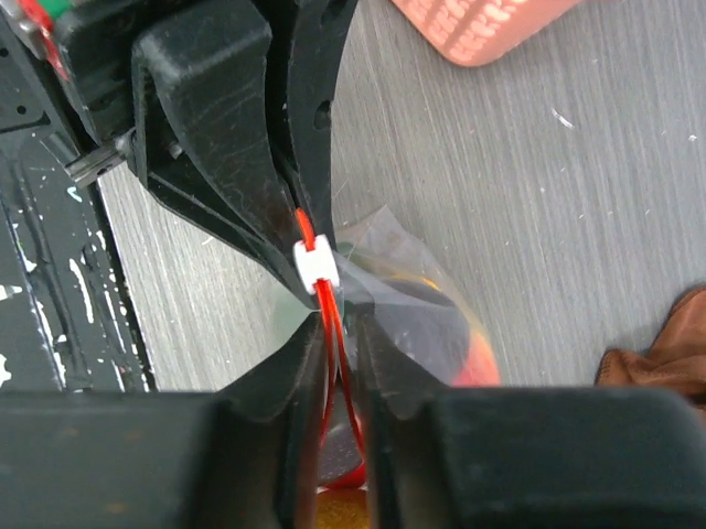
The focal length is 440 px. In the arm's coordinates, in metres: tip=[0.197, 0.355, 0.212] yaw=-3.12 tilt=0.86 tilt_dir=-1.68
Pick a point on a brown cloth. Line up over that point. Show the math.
Brown cloth: pixel (673, 364)
Going straight down, the gripper lands at: (307, 285)
Gap right in the picture ~ 0.292 m
Gap up in the picture ~ -0.062 m
Picture right, in the arm's axes = (cos(yaw), sin(yaw)) = (cos(-3.12), sin(-3.12)) = (-1.000, -0.022)
Picture up, in the arm's axes = (-sin(yaw), cos(yaw)) = (0.022, -1.000)
Move = gap right * picture right + gap up * picture up = 0.292 * (-1.000, -0.022) + (-0.062) * (0.022, -1.000) = (-0.293, 0.056) m
New position = tip + move = (0.197, 0.355) + (-0.293, 0.056) = (-0.096, 0.411) m
Distance to move = sqrt((-0.293)**2 + 0.056**2) = 0.298 m
Lined up to begin with (within 0.02 m)? 0.298 >= 0.02, so no
